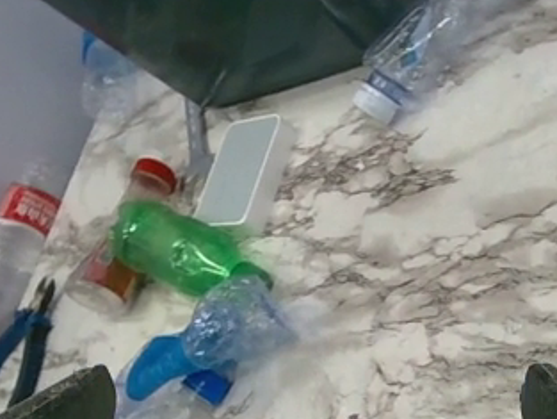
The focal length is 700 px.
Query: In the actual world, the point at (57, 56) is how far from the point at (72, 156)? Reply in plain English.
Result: The Euclidean distance from the point at (57, 56) to the point at (72, 156) measures 12.5 centimeters.
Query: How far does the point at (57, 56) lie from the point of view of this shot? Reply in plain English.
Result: The estimated depth of the point at (57, 56) from the camera is 92.6 centimeters.
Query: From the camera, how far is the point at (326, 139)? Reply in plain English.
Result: Seen from the camera, the point at (326, 139) lies at a depth of 57.4 centimeters.
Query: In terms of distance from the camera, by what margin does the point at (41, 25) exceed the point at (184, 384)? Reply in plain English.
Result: How much farther the point at (41, 25) is than the point at (184, 384) from the camera: 41.6 centimeters.
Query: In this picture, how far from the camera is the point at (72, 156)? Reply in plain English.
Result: By my estimate, the point at (72, 156) is 92.0 centimeters from the camera.
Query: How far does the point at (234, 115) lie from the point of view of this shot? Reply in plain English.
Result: The distance between the camera and the point at (234, 115) comes out to 68.7 centimeters.
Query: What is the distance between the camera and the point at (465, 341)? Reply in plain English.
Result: The camera is separated from the point at (465, 341) by 39.5 centimeters.
